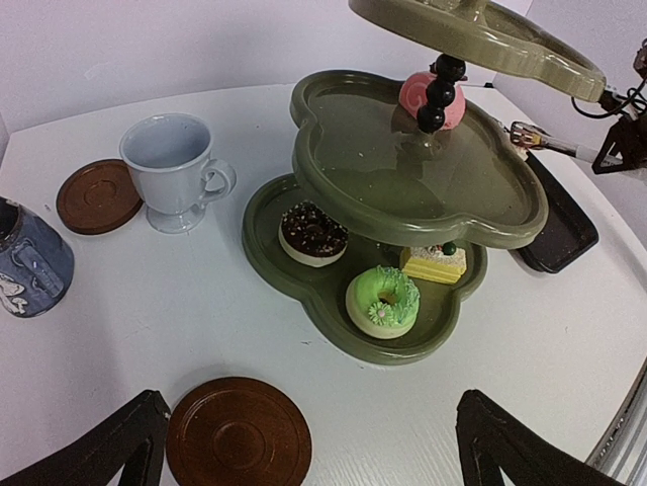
From the camera's view, can you rule out the yellow cake @ (x=423, y=262) being to the left of the white mug? Return JSON.
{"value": "yes"}
To push the white mug toward the yellow cake @ (x=423, y=262), should I put my hand on the left or right side of the white mug, as seen from the camera? Return JSON.
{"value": "left"}
Would packing the pink cake @ (x=411, y=93) away shrink the tally of items right of the gripper in the camera's view? Return JSON.
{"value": "yes"}
After exchanging the two side halves of this picture, would the left half contain the brown coaster @ (x=97, y=199)? Return JSON.
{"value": "no"}
Which vertical edge of the picture, left or right, is nearest to the brown coaster @ (x=97, y=199)? Return JSON.
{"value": "left"}
